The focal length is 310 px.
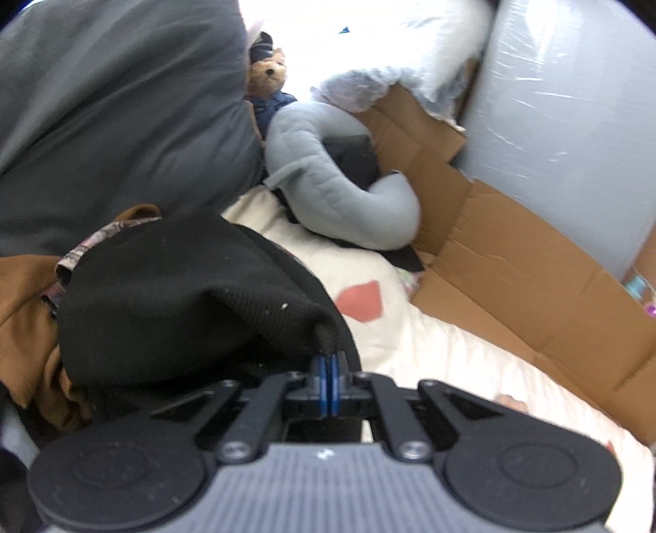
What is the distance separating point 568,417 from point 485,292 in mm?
306

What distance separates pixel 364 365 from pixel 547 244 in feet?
1.314

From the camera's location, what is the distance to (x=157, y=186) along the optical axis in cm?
32.0

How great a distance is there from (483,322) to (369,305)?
28.4 centimetres

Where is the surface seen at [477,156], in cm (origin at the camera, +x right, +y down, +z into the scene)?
(28.9, -25.1, 49.6)

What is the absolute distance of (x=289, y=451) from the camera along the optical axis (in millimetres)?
61

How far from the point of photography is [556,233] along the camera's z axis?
1.376ft

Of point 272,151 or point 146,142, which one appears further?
point 272,151

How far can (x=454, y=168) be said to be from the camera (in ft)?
1.649

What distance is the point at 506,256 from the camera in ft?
1.656

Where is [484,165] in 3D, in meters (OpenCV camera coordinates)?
(0.299, -0.234, 0.493)

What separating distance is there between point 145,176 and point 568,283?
687 mm

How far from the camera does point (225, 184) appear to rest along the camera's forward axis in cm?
39.1

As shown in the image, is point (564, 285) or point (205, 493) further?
point (564, 285)

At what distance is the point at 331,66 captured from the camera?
451mm

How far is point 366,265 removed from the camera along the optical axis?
430mm

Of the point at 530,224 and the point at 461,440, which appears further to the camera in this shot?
the point at 530,224

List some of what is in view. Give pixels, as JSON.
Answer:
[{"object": "black garment", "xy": [172, 295]}]
